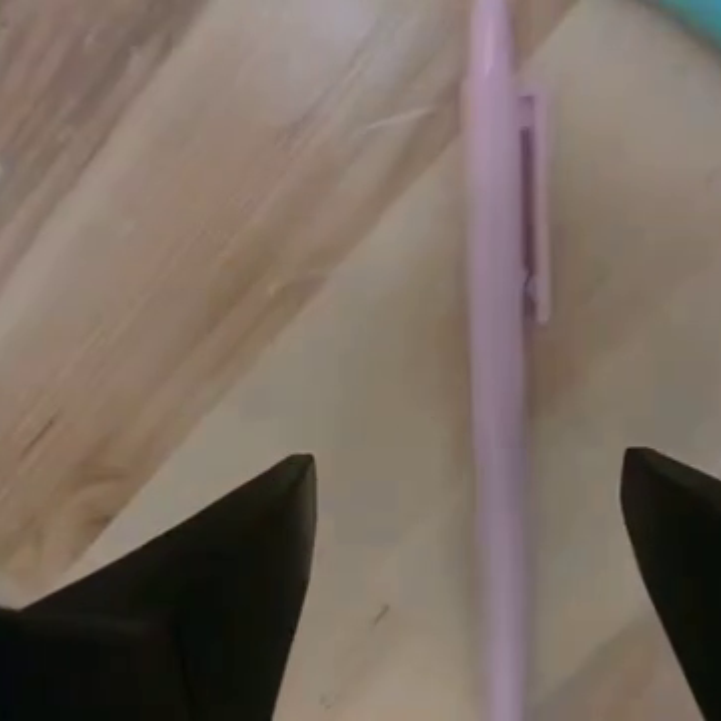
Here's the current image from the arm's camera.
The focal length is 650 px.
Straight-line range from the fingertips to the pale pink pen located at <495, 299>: 0.03 m.
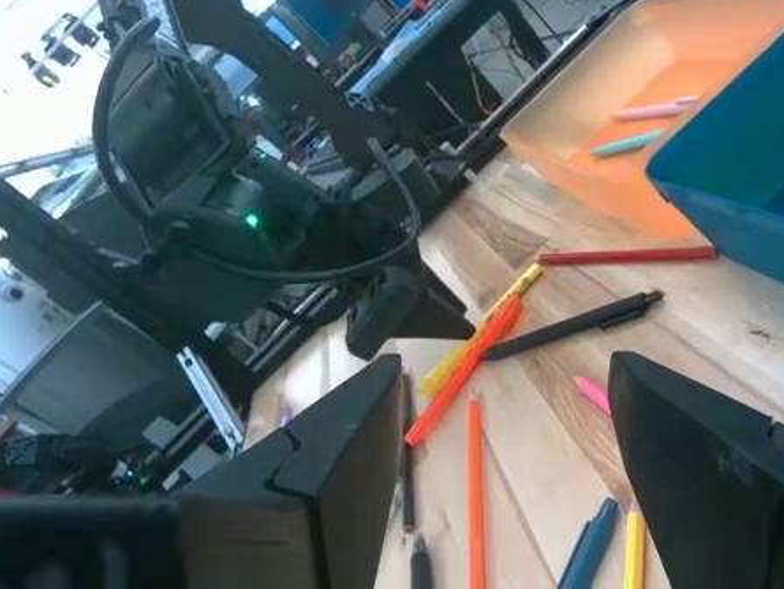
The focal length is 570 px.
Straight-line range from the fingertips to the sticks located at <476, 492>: 0.25 m.
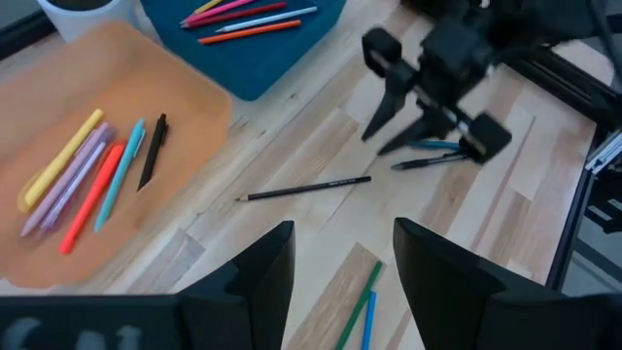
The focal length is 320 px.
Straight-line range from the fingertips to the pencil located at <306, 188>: 0.29 m.
